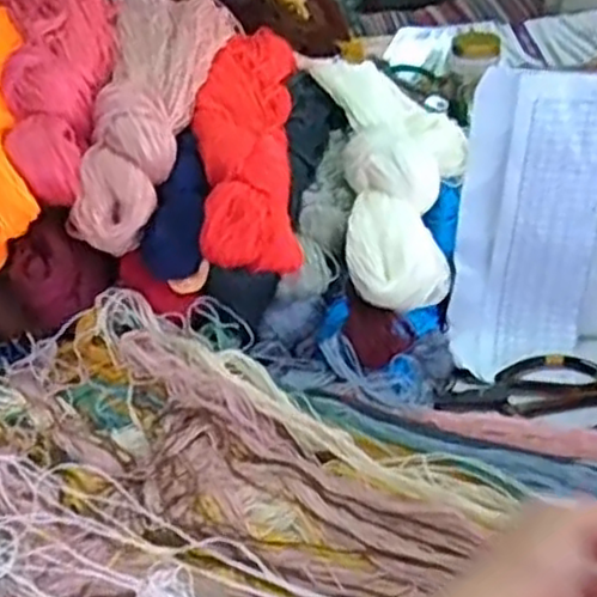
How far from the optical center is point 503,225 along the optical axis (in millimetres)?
749

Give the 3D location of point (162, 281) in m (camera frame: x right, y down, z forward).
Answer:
(-0.107, -0.012, 0.682)

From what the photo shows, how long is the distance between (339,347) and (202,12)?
330 mm

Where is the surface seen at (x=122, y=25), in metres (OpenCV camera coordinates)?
(-0.152, -0.235, 0.761)

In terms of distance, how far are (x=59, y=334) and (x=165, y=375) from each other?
9.4 centimetres

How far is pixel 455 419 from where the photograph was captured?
0.682 m

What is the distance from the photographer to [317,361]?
2.319 ft

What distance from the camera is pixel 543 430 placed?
67.6 cm

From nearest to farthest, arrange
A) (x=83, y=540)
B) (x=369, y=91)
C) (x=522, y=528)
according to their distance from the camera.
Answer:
1. (x=522, y=528)
2. (x=83, y=540)
3. (x=369, y=91)

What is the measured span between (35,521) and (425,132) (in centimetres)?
46.1

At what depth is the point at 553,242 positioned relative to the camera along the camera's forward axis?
755mm

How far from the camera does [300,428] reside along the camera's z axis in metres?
0.634

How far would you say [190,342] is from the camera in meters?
0.668

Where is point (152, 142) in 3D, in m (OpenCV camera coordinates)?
(-0.108, -0.115, 0.648)

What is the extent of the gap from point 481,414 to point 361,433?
118 mm

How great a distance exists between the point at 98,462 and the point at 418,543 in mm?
234

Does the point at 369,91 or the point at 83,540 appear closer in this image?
the point at 83,540

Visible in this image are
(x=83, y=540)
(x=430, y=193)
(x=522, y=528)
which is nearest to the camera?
(x=522, y=528)

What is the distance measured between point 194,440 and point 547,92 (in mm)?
392

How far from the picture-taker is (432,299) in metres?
0.740

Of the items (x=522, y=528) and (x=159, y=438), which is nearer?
(x=522, y=528)

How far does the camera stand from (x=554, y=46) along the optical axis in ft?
4.446

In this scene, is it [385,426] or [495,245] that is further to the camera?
[495,245]
